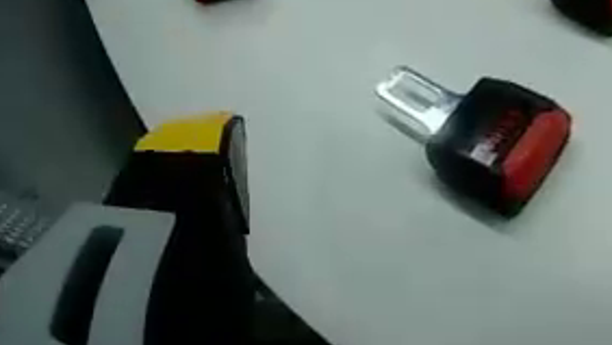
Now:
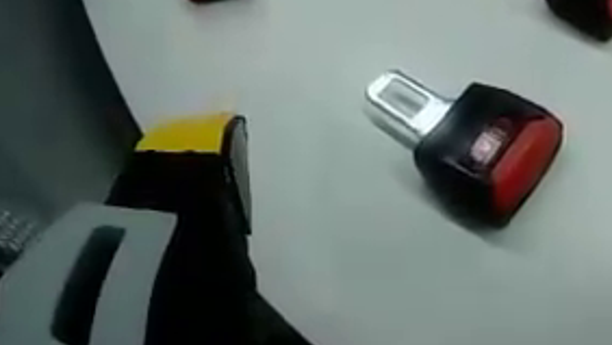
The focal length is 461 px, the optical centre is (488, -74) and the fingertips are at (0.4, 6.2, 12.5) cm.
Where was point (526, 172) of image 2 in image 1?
[536, 164]
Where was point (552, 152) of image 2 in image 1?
[561, 145]
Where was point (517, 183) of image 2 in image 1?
[527, 175]
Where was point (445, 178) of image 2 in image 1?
[457, 172]
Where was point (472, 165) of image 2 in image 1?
[482, 159]
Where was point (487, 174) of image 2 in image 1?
[497, 167]
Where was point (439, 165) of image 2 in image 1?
[451, 159]
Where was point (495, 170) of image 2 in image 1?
[506, 163]
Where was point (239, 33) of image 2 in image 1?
[247, 33]
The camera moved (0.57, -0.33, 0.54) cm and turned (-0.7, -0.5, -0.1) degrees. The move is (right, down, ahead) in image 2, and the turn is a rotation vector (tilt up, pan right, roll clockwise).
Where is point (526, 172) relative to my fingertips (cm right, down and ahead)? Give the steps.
In image 1: (536, 164)
Lens distortion: too large to triangulate
Estimated depth ≈ 16.2 cm
Right of the camera ≈ 1.5 cm
Down from the camera ≈ 9.7 cm
Offset = (right, down, depth) - fingertips = (1.5, 9.7, 16.2) - (0.4, 6.2, 12.5) = (1.1, 3.5, 3.7) cm
If I closed now, would that point be between the fingertips? no
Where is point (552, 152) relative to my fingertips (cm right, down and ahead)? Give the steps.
In image 1: (561, 145)
Lens distortion: too large to triangulate
Estimated depth ≈ 17.5 cm
Right of the camera ≈ 2.7 cm
Down from the camera ≈ 9.5 cm
Offset = (right, down, depth) - fingertips = (2.7, 9.5, 17.5) - (0.4, 6.2, 12.5) = (2.3, 3.3, 5.0) cm
If I closed now, would that point be between the fingertips? no
